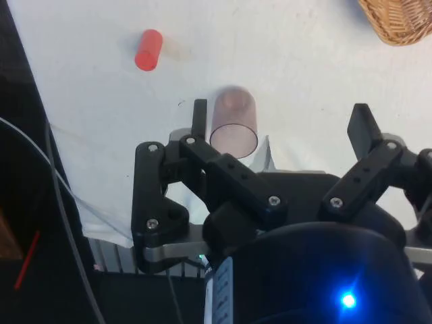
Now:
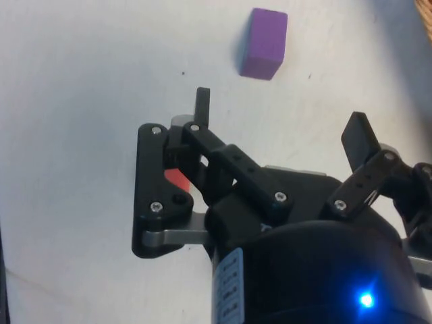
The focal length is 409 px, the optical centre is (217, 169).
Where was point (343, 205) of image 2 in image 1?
moved
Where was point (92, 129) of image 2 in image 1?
[84, 13]
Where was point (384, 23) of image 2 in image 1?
out of view
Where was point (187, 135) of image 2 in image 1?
moved
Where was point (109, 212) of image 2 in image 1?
[112, 81]
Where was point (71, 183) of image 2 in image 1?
[81, 60]
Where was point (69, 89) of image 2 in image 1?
out of view
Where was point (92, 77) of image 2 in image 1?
out of view
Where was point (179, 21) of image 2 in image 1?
out of view
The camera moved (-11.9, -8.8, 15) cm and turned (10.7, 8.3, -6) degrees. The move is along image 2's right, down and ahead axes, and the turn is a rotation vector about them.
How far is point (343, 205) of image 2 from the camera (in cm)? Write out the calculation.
Same point in image 1: it moved, so can't triangulate
Estimated depth ~ 13.5 cm
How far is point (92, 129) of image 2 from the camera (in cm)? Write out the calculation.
Same point in image 1: (84, 13)
Lens distortion: small
With the camera's turn undone = (84, 13) rotated by (-10.7, -8.3, 6) degrees = (38, 74)
Disparity in y = 74 - 129 = -55 px
Pixels from centre = 74 - 169 = -95 px
Depth = (focal length * move down - pixels from centre * move ahead) / disparity = (409 * (-8.8) - (-95) * 15) / (-55) = (-3599.2 - (-1425)) / (-55) = -2174.2 / (-55) = 39.5 cm
